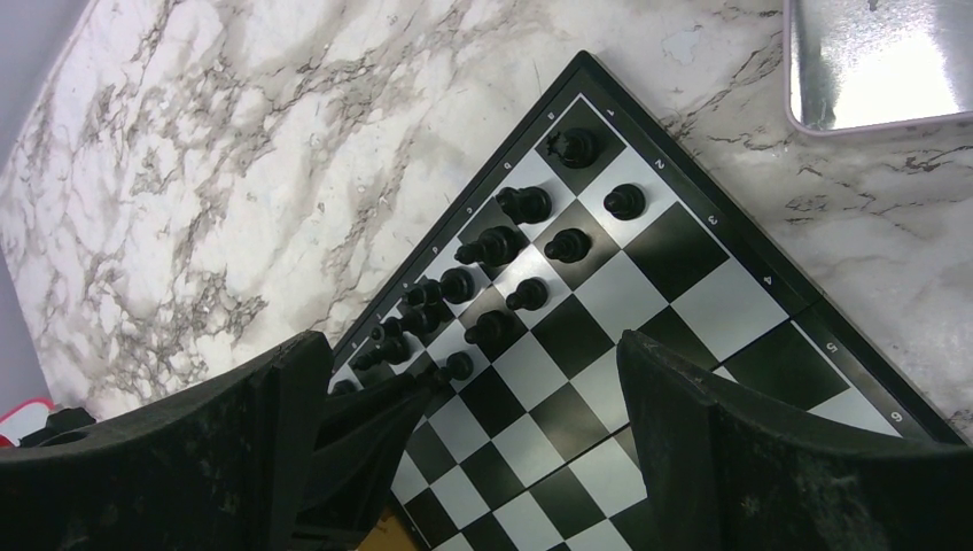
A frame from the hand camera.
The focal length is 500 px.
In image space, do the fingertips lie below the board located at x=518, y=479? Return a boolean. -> false
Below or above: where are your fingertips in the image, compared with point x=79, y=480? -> above
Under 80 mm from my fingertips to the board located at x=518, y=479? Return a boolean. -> false
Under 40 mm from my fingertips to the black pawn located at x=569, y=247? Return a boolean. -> false
